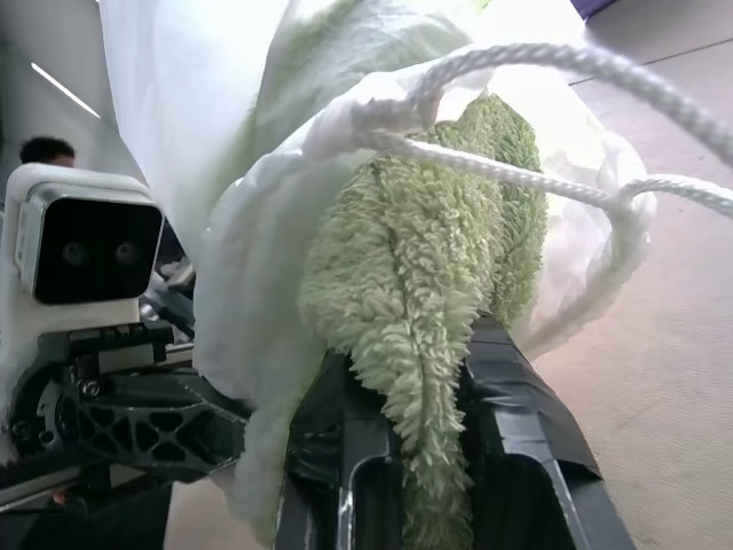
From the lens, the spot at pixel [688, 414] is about 130 millimeters away.
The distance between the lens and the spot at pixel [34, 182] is 135 millimeters.
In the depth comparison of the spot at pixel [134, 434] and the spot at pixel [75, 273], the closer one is the spot at pixel [134, 434].
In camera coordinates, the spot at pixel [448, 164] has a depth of 69 millimeters.
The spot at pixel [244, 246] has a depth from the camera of 91 millimeters.
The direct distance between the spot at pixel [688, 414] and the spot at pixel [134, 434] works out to 155 millimeters.
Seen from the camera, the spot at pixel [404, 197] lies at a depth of 69 millimeters.
